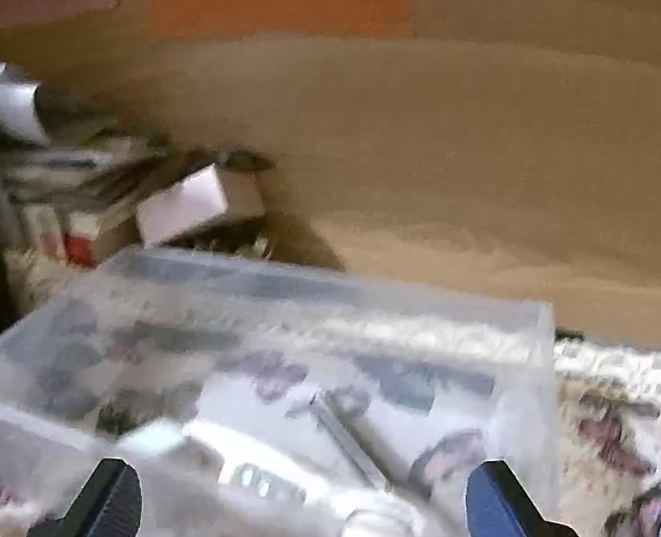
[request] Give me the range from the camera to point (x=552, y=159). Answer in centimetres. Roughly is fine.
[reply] 37 centimetres
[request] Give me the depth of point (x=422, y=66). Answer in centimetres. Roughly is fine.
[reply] 37 centimetres
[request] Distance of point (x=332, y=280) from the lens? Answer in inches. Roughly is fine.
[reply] 12 inches
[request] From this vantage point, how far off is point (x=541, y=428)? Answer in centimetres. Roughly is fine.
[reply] 19 centimetres
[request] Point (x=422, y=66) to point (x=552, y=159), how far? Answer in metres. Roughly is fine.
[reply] 0.11 metres
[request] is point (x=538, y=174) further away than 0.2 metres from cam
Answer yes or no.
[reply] yes
